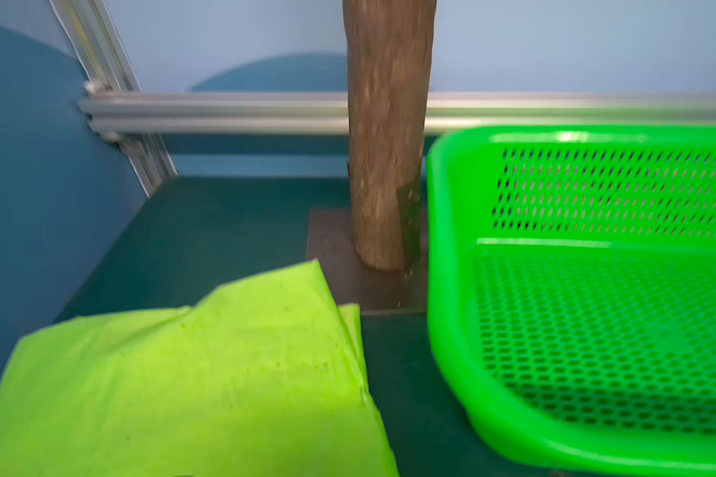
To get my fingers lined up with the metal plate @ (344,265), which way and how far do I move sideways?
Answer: 2.7 centimetres left.
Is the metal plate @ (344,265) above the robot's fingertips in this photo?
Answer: Yes.
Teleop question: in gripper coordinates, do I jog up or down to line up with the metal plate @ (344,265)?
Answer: Down.
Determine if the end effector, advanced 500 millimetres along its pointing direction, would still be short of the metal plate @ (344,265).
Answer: No.
